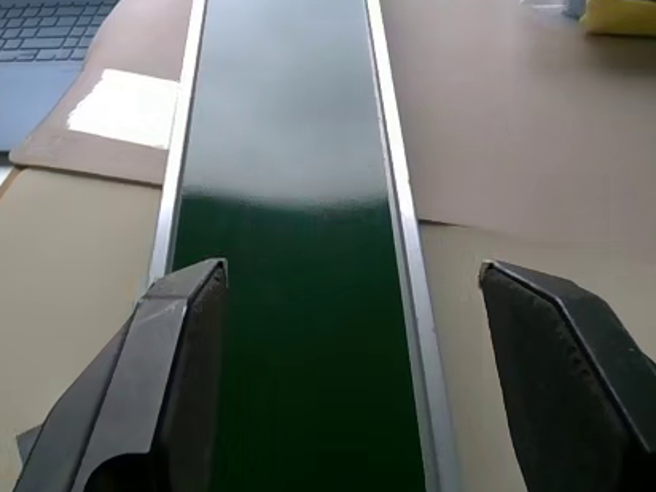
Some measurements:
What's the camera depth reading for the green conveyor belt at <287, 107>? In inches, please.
10.5

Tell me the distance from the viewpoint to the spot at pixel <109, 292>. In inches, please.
11.3

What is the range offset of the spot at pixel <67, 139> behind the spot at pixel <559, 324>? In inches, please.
11.1

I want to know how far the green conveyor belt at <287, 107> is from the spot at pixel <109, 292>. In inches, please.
4.7

